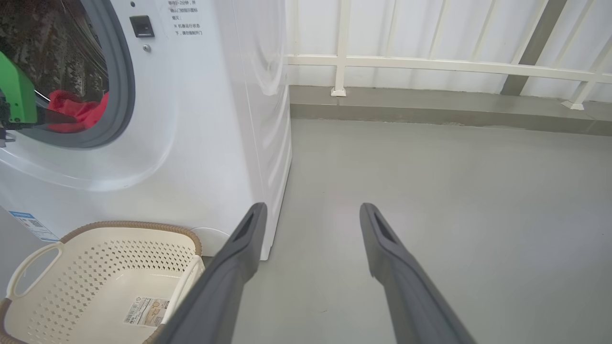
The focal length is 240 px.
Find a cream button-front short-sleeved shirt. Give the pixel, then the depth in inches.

I don't see any cream button-front short-sleeved shirt in this image.

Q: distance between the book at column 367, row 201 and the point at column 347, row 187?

I can't spot any book.

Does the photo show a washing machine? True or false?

True

